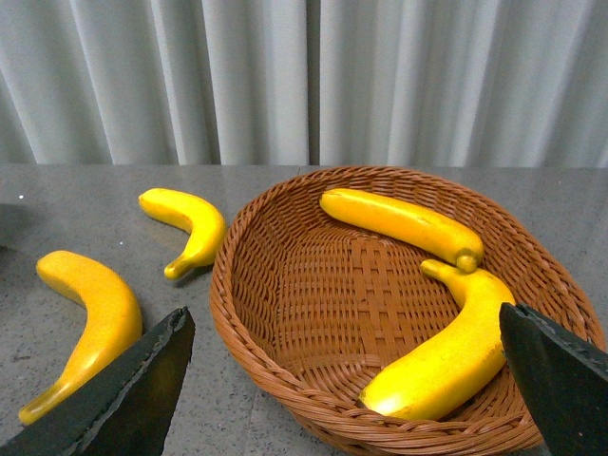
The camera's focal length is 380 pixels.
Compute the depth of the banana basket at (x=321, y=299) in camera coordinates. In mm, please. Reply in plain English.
Looking through the camera, the banana basket at (x=321, y=299) is about 328 millimetres away.
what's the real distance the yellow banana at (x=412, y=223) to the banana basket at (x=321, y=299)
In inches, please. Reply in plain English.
The direct distance between the yellow banana at (x=412, y=223) and the banana basket at (x=321, y=299) works out to 5 inches.
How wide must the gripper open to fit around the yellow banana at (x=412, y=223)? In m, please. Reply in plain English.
The physical width of the yellow banana at (x=412, y=223) comes out to 0.04 metres.
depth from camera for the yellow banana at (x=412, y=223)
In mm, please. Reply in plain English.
The range from the camera to the yellow banana at (x=412, y=223) is 375 millimetres.
